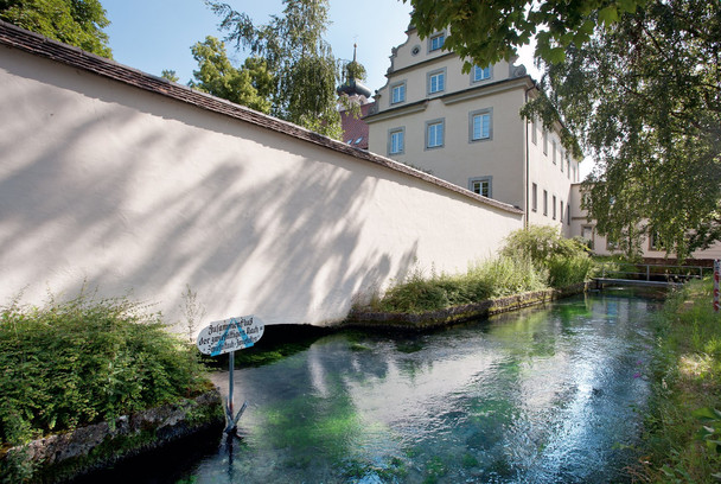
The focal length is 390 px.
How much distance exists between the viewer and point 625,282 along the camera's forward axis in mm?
18031

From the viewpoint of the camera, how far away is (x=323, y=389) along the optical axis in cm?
454

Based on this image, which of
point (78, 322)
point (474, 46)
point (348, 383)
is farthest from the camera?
point (348, 383)

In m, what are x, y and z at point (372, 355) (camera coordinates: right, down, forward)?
(0.19, 1.75, 6.00)

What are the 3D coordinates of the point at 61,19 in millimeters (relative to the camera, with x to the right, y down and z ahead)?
(-8326, -6183, 10812)

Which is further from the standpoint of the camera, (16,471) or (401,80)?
(401,80)

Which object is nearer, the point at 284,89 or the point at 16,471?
the point at 16,471

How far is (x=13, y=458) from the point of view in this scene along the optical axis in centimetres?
234

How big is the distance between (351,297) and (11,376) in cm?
613

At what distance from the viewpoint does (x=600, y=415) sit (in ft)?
12.5

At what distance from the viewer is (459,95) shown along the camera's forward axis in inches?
774

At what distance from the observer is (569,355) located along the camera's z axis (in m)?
6.11

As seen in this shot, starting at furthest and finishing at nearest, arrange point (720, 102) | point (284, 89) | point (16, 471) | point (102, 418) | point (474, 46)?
point (284, 89) > point (720, 102) > point (474, 46) > point (102, 418) > point (16, 471)

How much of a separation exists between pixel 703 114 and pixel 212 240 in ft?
36.8

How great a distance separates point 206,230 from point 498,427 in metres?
4.54

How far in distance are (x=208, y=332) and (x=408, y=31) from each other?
23.5 metres

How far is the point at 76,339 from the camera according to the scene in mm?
3023

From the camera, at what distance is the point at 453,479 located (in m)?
2.77

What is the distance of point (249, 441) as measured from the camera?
10.8ft

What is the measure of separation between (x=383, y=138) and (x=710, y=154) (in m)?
16.2

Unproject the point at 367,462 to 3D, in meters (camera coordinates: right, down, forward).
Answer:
(0.05, 1.70, 3.00)

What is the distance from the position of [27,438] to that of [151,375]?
885mm
